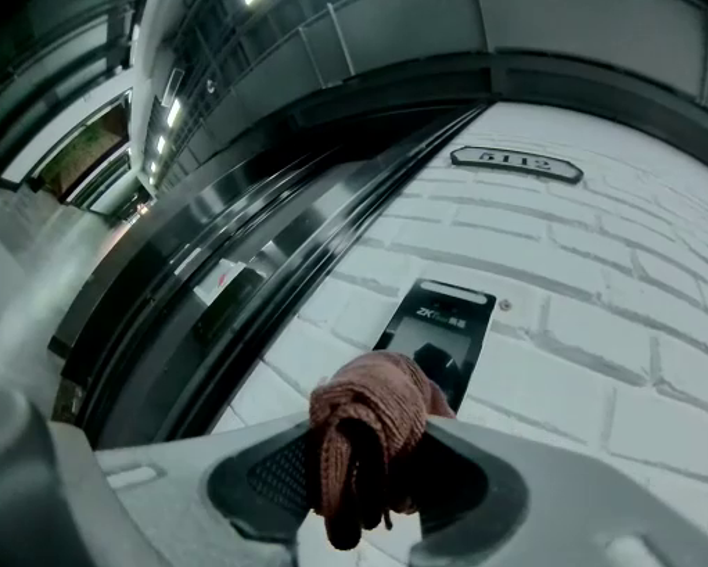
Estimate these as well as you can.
Input: Give me the range from the camera to the point at (262, 393). In mm, please. Use a full sentence.
Output: The point at (262, 393) has a depth from the camera of 182 mm.
Input: Depth ordering question: the point at (492, 329) in front of the point at (463, 171) relative to the camera? (yes/no)
Output: yes
Input: Locate the bunched reddish cloth with one point.
Output: (370, 417)
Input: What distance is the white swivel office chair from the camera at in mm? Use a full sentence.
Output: I don't see a white swivel office chair.
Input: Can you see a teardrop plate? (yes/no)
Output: no
